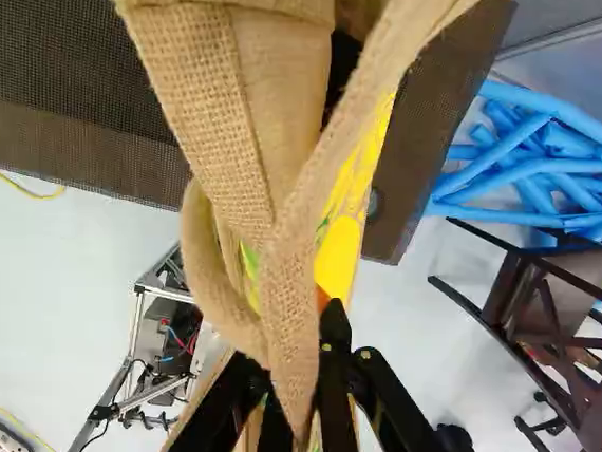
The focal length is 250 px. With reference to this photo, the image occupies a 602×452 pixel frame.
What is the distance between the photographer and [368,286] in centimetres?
134.7

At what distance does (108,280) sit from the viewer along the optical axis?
1.216 metres

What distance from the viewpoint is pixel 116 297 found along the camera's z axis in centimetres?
124.6

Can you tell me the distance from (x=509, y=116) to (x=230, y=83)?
4.223 ft

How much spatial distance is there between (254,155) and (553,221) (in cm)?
150.3

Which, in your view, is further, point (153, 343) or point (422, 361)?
point (422, 361)

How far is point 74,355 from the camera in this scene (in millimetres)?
1325

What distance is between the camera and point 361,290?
1.352 meters

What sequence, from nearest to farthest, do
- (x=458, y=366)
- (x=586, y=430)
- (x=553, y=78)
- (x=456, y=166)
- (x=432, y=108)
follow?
(x=432, y=108)
(x=586, y=430)
(x=553, y=78)
(x=456, y=166)
(x=458, y=366)

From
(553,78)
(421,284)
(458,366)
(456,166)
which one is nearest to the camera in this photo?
(553,78)

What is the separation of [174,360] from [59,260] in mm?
880

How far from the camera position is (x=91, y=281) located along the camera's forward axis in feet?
3.976

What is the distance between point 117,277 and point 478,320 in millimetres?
1671

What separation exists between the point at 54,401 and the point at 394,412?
7.327 ft

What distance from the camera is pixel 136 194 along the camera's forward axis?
0.470m

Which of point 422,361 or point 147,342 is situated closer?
point 147,342

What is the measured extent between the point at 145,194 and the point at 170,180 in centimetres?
5.6

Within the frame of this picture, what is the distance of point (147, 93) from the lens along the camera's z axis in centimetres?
42.5

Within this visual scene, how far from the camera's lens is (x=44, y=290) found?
3.951ft

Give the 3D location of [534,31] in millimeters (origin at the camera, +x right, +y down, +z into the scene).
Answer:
(617, -514, 660)

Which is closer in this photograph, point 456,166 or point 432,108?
point 432,108

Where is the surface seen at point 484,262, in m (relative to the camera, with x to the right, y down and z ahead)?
(1.032, 0.204, 1.368)

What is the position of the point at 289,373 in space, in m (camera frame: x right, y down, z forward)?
(-0.005, 0.066, 0.108)
